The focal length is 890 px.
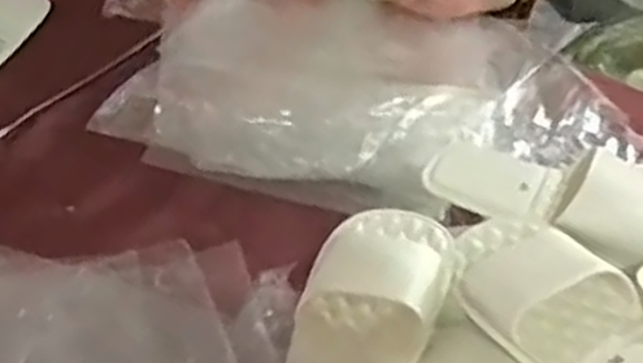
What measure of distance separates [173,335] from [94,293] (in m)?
0.074

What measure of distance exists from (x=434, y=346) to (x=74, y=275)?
289 mm

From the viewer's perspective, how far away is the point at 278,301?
27.84 inches

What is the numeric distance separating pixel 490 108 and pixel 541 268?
0.844 ft

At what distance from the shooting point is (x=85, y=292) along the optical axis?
0.702 meters

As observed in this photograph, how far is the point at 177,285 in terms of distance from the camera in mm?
724

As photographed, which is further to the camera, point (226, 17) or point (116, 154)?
point (226, 17)

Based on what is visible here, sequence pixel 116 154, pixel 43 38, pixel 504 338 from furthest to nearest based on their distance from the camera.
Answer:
pixel 43 38
pixel 116 154
pixel 504 338

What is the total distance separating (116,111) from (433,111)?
307 mm

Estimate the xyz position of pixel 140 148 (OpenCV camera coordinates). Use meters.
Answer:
(-0.171, -0.031, 0.830)

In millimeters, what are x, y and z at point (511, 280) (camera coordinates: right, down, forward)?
(134, 70, 666)

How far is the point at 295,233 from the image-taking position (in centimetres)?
83.5

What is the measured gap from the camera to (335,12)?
41.91 inches

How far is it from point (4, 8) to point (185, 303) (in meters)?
0.451

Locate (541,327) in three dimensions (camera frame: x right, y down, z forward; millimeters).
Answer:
(155, 104, 670)

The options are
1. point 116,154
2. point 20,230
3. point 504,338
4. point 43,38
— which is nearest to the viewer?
point 504,338

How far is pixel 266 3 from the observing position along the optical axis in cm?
106.8

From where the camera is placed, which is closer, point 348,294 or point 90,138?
point 348,294

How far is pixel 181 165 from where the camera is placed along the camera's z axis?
821 mm

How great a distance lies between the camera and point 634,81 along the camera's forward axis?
1.334m

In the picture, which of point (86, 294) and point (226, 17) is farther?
point (226, 17)

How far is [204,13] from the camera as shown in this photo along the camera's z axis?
996 mm

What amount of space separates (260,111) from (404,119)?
0.451 ft
